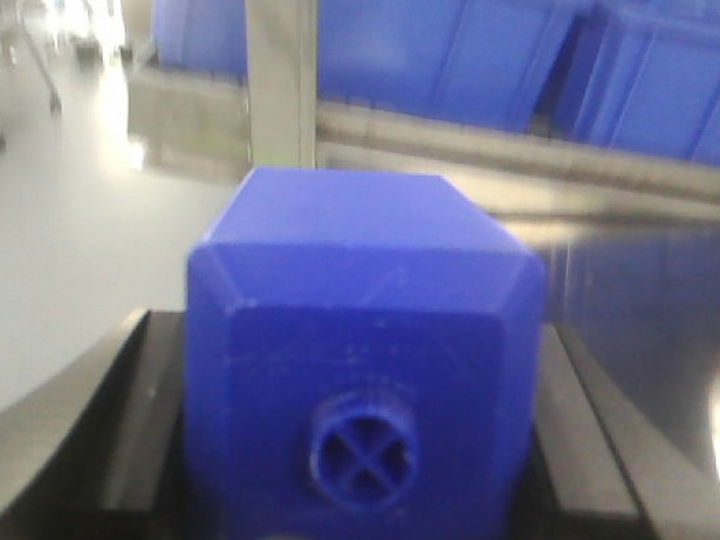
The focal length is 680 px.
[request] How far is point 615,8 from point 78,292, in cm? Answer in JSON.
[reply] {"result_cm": 150.3}
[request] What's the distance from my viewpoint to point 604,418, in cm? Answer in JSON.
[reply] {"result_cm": 9.2}
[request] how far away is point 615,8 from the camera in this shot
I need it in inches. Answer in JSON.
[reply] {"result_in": 27.7}
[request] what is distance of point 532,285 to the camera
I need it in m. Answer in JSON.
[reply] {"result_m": 0.083}
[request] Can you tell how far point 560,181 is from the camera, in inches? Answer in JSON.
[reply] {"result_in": 29.0}
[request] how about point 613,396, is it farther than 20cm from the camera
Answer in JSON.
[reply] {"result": false}
